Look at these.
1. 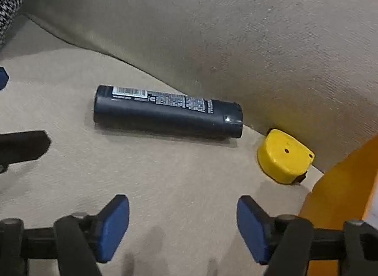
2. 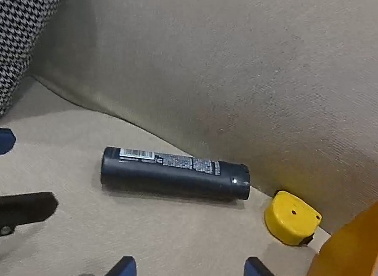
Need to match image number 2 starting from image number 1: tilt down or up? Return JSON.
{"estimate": "up"}
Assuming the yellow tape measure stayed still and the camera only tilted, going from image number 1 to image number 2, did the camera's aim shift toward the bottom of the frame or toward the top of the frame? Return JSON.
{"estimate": "toward the top of the frame"}
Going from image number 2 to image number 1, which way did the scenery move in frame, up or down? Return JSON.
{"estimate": "up"}
